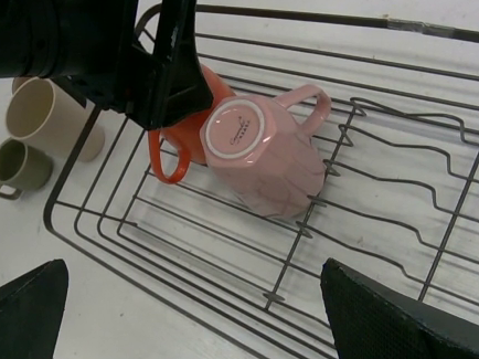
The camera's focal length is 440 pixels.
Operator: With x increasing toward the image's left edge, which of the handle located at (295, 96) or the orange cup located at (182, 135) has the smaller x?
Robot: The handle
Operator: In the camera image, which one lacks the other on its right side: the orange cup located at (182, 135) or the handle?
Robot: The handle
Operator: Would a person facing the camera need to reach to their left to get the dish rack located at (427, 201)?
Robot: Yes
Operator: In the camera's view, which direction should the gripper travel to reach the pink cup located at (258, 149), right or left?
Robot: Right
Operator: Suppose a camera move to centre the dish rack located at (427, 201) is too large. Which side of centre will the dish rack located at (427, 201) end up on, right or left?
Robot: Left
